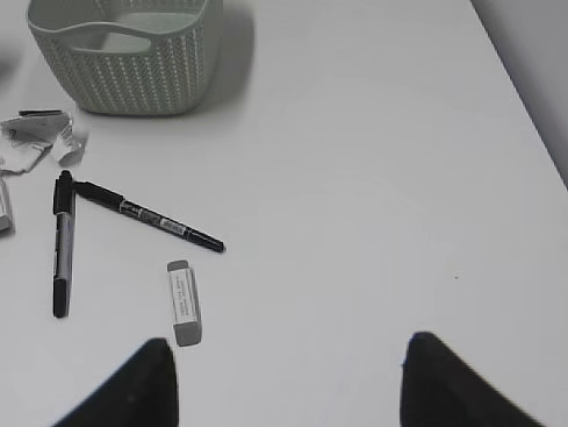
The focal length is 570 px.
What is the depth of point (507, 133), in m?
0.51
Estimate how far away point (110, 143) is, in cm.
50.4
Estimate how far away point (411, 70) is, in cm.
57.0
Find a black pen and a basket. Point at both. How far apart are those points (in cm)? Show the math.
Black pen: at (99, 194), depth ~ 45.7 cm
Basket: at (124, 57), depth ~ 46.3 cm
Difference in the image plane ~ 11.3 cm
Depth difference = 46.3 - 45.7 = 0.6 cm
Straight-line distance = sqrt(difference in the image plane**2 + depth difference**2) = sqrt(11.3**2 + 0.6**2) = 11.3 cm
